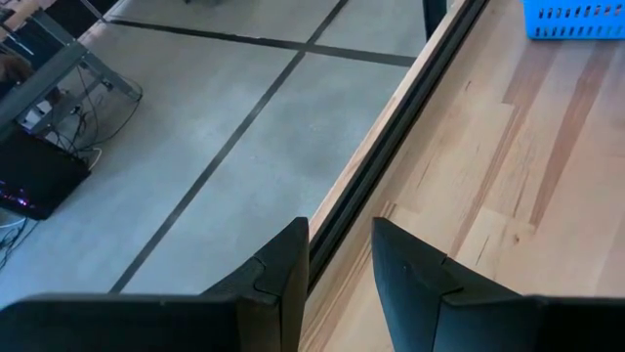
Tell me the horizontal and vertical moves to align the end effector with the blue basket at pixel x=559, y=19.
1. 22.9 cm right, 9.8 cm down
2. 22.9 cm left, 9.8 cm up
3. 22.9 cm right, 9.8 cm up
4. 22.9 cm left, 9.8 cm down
3. 22.9 cm right, 9.8 cm up
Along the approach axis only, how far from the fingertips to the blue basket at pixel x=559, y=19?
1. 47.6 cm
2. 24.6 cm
2. 24.6 cm
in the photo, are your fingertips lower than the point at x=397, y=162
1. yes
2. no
1. yes
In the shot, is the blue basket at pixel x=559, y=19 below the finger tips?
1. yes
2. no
2. no
